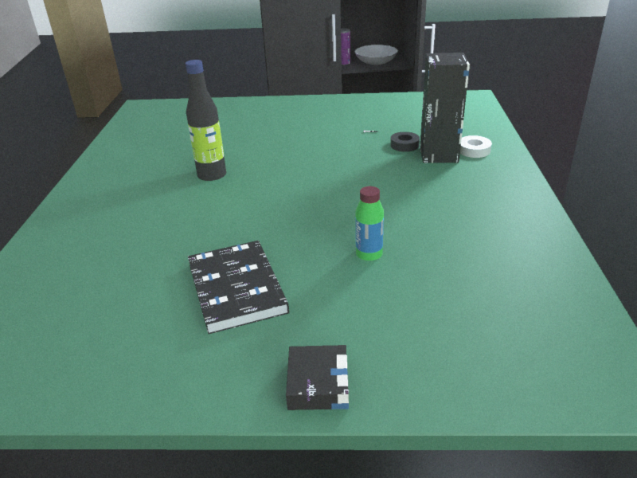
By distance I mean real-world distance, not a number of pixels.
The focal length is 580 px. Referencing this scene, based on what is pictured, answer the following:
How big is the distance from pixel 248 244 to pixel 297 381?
0.315 m

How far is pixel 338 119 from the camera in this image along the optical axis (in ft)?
4.579

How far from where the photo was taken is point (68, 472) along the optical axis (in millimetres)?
1516

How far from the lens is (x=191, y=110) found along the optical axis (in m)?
1.088

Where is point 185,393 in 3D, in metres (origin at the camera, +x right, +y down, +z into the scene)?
(-0.164, 0.190, 0.710)

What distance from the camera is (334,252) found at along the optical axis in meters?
0.943

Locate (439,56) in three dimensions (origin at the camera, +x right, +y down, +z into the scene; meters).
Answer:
(0.236, -0.355, 1.117)

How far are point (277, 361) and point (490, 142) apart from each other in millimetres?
724

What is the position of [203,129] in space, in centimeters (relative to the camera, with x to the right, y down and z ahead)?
(-22.0, -21.0, 110.2)

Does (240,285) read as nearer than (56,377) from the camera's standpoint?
No

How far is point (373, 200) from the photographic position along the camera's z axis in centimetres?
86.6

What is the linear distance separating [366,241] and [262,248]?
16.9 cm

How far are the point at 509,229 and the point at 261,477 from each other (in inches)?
36.78

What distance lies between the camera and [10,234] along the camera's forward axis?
8.182 feet

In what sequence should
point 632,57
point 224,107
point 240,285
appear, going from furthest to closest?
1. point 224,107
2. point 632,57
3. point 240,285

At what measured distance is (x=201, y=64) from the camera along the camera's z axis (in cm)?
105.6

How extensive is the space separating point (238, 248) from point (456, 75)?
528mm

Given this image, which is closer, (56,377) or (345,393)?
(345,393)

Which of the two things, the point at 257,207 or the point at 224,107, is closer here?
the point at 257,207

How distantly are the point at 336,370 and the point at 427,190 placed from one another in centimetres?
51.2

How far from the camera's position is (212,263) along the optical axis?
2.953 feet

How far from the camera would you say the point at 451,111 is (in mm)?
1124

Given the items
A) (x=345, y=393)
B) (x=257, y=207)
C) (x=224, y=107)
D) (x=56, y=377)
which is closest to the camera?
(x=345, y=393)
